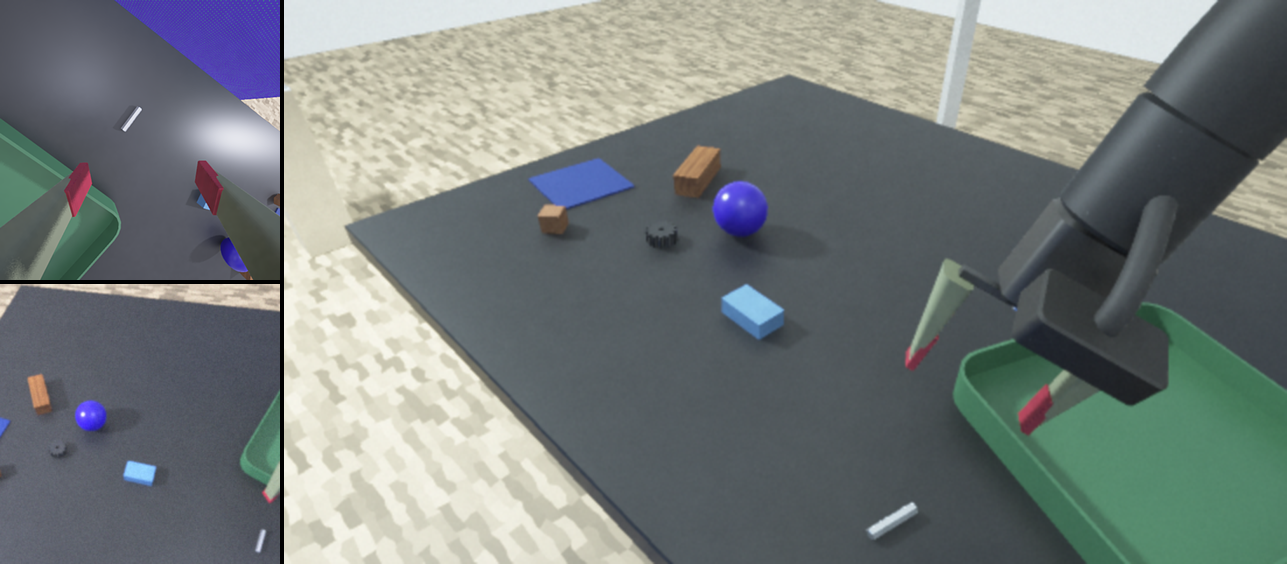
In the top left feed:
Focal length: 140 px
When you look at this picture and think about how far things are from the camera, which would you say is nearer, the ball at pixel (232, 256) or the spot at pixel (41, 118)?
the spot at pixel (41, 118)
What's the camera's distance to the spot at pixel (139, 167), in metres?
approx. 0.238 m
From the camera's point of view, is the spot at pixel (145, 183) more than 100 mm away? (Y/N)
Y
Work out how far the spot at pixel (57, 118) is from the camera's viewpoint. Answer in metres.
approx. 0.180 m
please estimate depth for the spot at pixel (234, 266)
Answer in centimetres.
approx. 32.0 cm
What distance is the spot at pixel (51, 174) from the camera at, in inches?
approx. 7.3 in
